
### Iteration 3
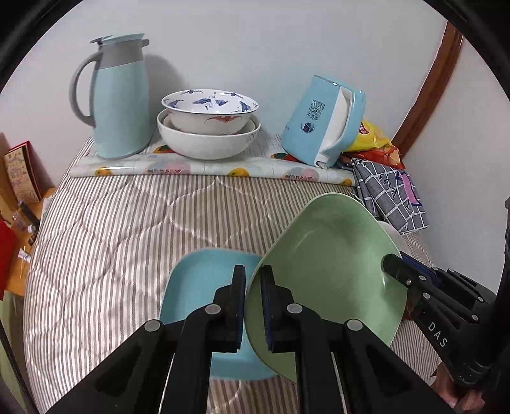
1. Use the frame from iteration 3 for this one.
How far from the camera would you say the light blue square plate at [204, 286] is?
21.6 cm

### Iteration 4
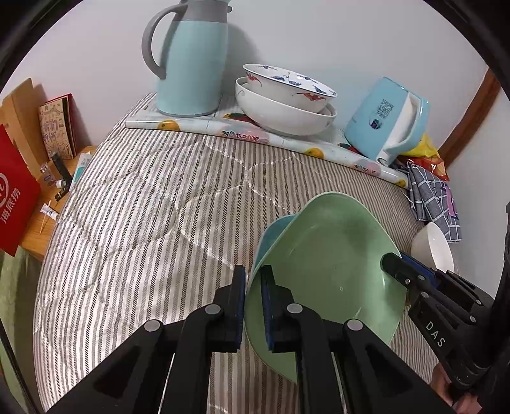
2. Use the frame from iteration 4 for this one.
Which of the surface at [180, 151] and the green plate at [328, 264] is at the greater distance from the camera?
the surface at [180, 151]
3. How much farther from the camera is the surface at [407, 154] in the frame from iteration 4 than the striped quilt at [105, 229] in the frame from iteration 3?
16.1 cm

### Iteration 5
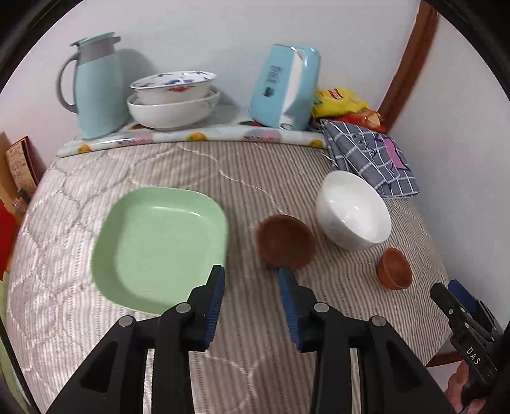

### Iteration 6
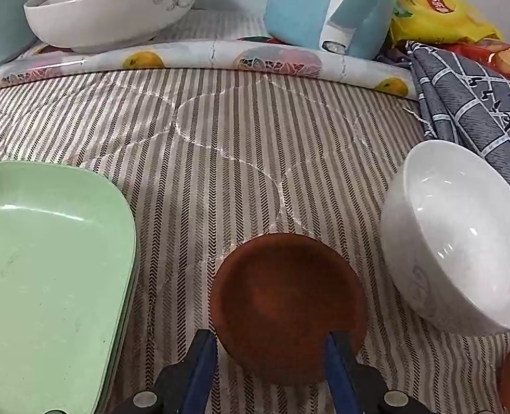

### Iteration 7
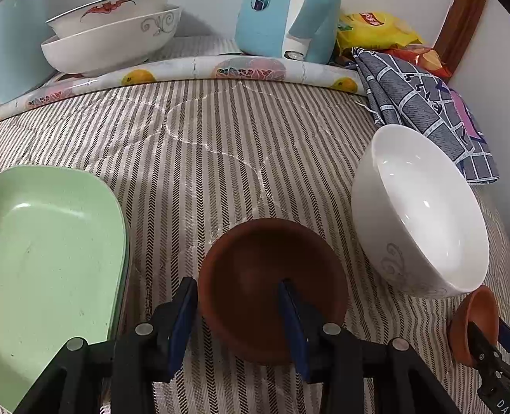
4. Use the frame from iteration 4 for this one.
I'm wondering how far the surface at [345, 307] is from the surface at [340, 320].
1.2 cm
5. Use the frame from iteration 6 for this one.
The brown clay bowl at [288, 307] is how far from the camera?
14.6 cm
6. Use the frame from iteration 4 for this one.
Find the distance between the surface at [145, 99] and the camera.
32.4 cm
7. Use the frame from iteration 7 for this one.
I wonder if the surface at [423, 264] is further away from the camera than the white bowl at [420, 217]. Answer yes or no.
no
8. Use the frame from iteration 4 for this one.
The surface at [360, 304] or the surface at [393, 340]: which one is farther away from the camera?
the surface at [393, 340]
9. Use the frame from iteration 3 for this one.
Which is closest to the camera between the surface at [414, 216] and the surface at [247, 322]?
the surface at [247, 322]
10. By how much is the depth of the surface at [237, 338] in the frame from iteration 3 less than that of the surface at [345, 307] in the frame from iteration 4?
7.2 cm
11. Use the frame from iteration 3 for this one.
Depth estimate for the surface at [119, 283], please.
19.3 cm
